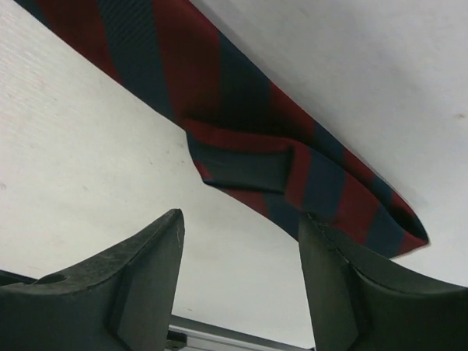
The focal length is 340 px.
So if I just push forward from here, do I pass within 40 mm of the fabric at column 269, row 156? yep
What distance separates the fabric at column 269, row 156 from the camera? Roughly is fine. approximately 154 mm
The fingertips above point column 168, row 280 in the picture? yep
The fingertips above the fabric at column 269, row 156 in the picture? nope
